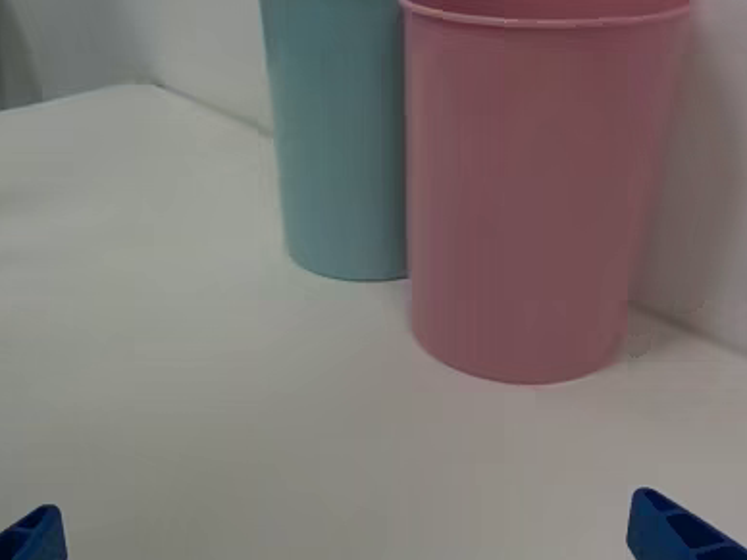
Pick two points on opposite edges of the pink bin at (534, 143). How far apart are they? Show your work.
Real size ≈ 14.4 cm
Edges: (409, 178), (657, 178)
Size in pixels = 657 − 409 = 248 px
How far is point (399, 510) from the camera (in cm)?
39.2
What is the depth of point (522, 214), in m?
0.422
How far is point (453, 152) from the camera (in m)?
0.423
